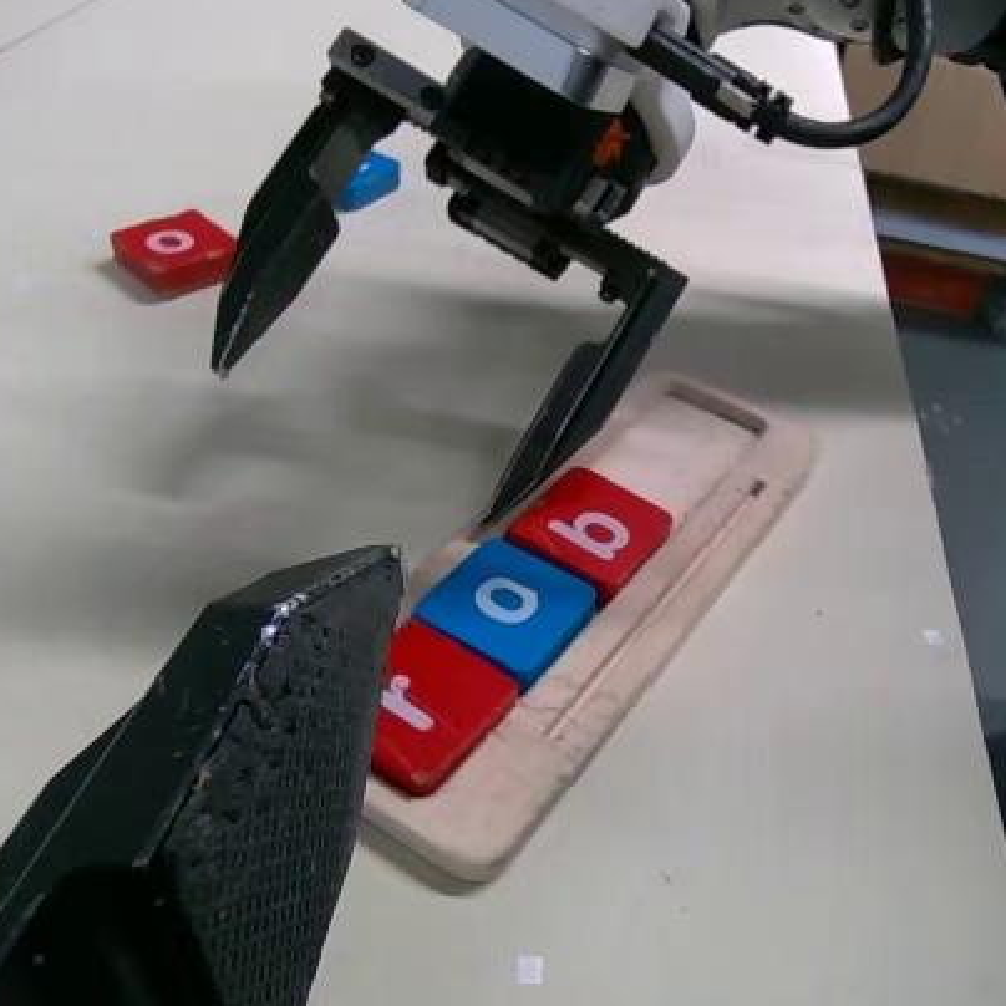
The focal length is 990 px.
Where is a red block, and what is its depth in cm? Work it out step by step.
Pixel: (441, 695)
Edges: (385, 779), (466, 651)
Size in the image = sqrt((466 - 385)^2 + (779 - 651)^2) = 151 px
Actual size: about 3.4 cm
Distance from the camera = focal length * actual size / size in the image = 990 * 3.4 / 151 = 22.3 cm
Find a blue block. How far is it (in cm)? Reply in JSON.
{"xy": [509, 606], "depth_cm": 23.6}
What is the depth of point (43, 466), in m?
0.261
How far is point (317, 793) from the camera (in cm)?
7.9
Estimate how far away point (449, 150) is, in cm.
24.0
